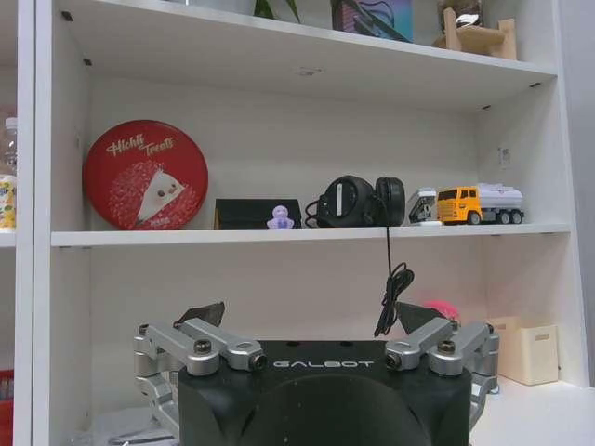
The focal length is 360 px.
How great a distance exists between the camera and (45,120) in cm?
47.6

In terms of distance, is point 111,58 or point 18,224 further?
point 111,58

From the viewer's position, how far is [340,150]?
87.1 cm

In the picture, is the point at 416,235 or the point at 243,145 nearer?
the point at 416,235

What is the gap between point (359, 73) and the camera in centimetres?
74.7

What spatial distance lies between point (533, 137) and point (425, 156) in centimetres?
24.1

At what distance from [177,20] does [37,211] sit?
34.6cm

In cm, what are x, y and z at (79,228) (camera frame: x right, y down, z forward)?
(-36.3, 0.4, 61.4)

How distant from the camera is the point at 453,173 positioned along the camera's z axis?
3.181ft

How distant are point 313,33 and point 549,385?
85.6cm

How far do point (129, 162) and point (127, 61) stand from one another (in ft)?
0.622

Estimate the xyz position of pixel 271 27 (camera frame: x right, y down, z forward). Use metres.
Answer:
(-0.034, -0.323, 0.587)

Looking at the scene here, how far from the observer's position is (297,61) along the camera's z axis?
27.23 inches

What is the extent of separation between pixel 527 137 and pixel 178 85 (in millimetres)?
807

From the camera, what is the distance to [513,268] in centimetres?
90.1

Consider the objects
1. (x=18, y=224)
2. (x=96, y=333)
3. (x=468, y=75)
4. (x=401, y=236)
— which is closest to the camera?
(x=18, y=224)

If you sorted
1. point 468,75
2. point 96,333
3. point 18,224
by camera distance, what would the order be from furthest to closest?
1. point 468,75
2. point 96,333
3. point 18,224

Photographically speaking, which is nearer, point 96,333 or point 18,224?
point 18,224

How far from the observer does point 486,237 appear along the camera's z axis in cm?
97.5

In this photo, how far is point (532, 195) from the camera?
0.845m

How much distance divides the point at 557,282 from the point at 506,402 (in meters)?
0.296

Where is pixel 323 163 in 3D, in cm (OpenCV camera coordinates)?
(7.3, -14.8, 85.6)

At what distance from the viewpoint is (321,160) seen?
0.854 metres
